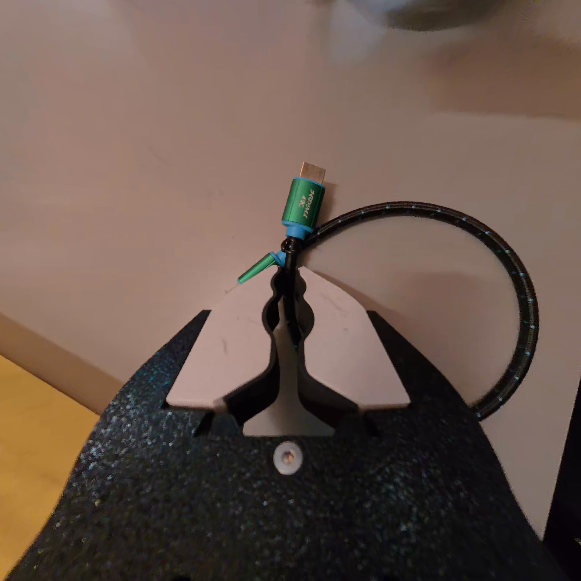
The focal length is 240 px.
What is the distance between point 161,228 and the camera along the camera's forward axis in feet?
0.569

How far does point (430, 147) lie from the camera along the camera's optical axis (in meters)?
0.150

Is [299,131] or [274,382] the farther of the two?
[299,131]

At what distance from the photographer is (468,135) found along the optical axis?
0.147 metres

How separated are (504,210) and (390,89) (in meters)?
0.103

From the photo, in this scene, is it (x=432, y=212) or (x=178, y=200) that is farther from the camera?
(x=178, y=200)

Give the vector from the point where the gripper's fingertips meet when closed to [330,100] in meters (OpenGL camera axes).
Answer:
(0.027, 0.116, -0.020)

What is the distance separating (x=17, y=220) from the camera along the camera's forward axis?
0.193 m

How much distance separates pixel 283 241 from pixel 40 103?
24.4 cm

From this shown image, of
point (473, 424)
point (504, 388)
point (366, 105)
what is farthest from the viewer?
point (366, 105)

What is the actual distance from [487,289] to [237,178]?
16.9cm

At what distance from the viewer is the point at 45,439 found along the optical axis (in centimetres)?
13.0

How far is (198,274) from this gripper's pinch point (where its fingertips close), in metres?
0.067

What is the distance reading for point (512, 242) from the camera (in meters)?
0.138

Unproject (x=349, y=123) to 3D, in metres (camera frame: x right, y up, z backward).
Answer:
(0.038, 0.109, -0.159)

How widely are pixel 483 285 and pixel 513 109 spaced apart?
107 millimetres

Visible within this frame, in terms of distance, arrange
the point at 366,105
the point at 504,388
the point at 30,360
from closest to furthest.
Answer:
the point at 504,388 → the point at 366,105 → the point at 30,360

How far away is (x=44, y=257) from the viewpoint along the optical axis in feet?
0.611

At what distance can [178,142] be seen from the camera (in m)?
0.178

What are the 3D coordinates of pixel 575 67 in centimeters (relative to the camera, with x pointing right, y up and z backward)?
(16.5, 12.9, -14.1)

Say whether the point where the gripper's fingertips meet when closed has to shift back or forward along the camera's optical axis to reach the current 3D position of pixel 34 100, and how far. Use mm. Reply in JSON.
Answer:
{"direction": "forward", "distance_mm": 59}

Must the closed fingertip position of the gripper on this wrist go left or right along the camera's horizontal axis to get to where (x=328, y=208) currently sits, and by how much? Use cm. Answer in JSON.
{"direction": "right", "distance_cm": 2.5}

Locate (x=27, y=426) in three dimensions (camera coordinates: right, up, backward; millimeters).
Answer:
(-143, -74, -133)

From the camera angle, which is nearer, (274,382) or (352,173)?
(274,382)

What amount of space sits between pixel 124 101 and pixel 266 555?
0.887 feet

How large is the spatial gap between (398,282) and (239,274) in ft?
0.329

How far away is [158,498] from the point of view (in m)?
0.043
